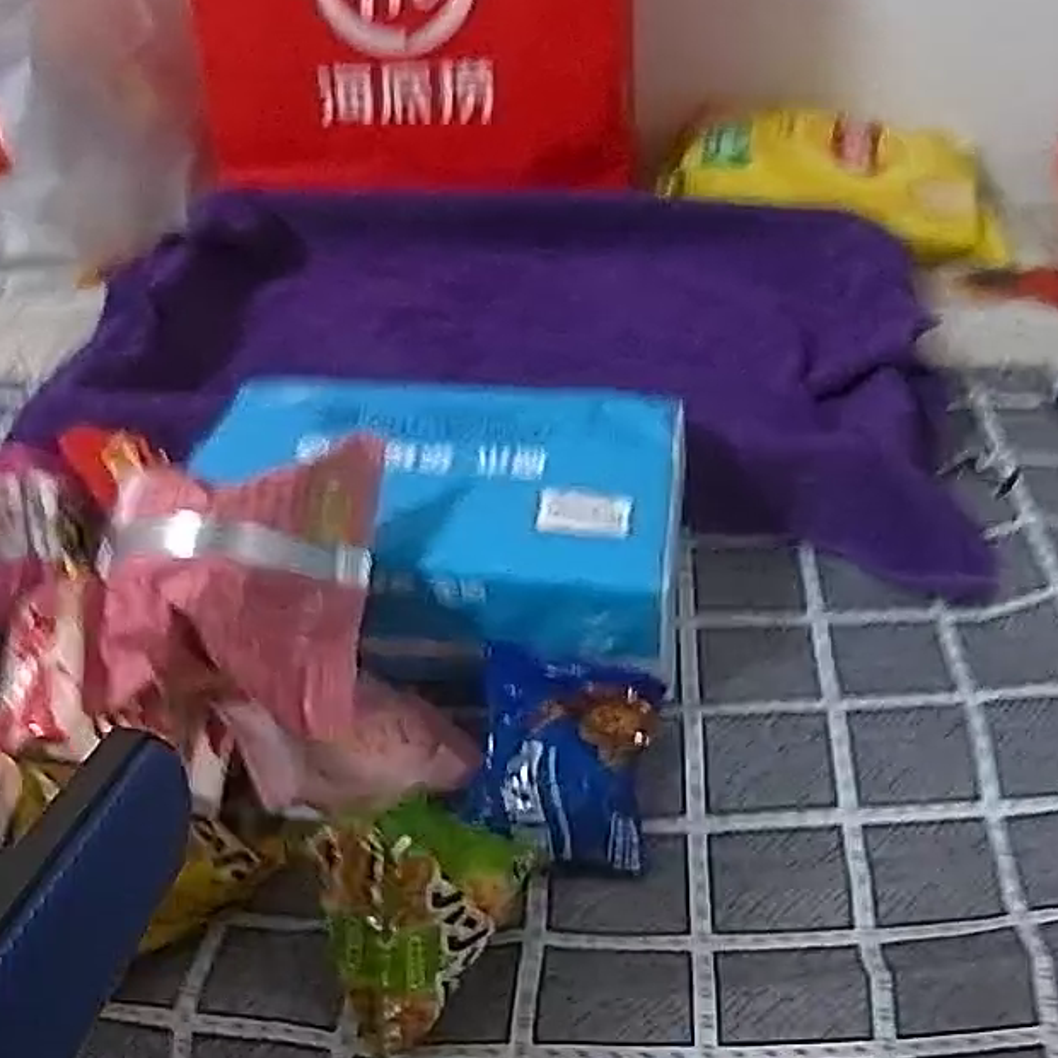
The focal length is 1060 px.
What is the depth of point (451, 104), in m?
0.514
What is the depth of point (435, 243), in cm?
54.0
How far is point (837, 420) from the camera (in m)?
0.406
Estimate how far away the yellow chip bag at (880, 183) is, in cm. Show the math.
Actual size ≈ 17.5 cm
Endpoints: (690, 132), (996, 215)
Size in the image = √((996 − 690)² + (215 − 132)²) = 317 px
Distance from the camera = focal length × actual size / size in the image = 1060 × 17.5 / 317 = 58.5 cm
